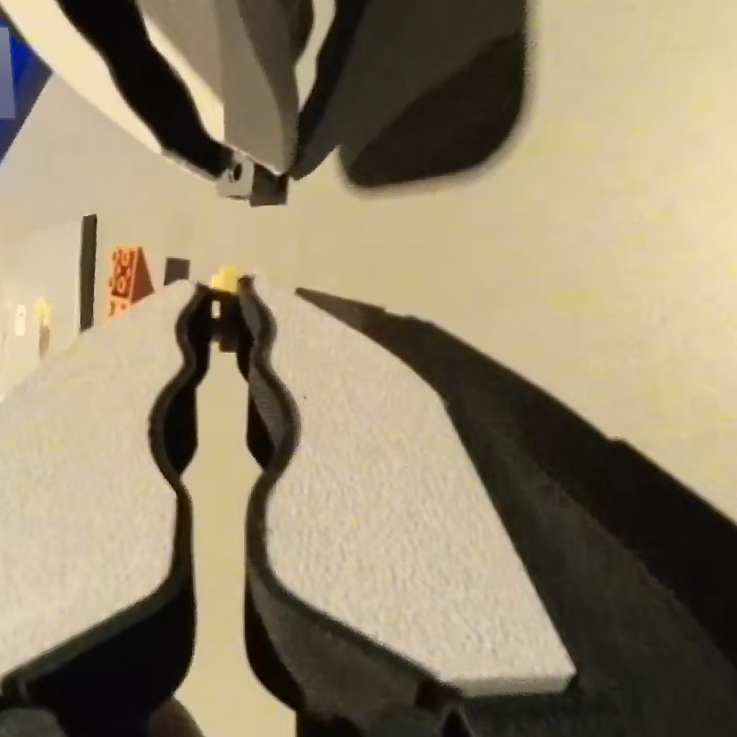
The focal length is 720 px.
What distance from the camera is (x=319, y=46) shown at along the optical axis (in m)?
0.168

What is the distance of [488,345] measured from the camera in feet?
0.440

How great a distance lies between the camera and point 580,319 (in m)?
0.122

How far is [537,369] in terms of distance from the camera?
12.7cm

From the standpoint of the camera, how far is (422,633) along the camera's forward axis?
0.070 metres

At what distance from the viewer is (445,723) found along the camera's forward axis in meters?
0.065

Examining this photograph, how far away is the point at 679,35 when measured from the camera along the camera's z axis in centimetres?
11.1

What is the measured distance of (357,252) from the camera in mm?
158
